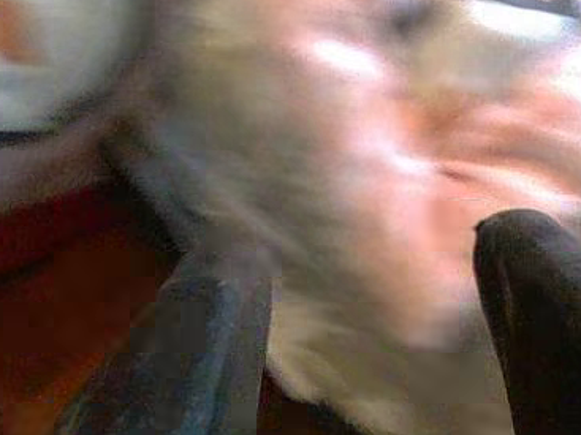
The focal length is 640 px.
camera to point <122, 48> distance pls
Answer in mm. Looks like 262mm.
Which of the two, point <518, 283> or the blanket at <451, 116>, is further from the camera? The blanket at <451, 116> is further.
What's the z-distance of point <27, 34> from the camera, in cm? Maybe 26cm.
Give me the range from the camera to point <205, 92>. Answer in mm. Roughly 271mm.
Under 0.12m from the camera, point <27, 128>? nope
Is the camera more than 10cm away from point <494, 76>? yep
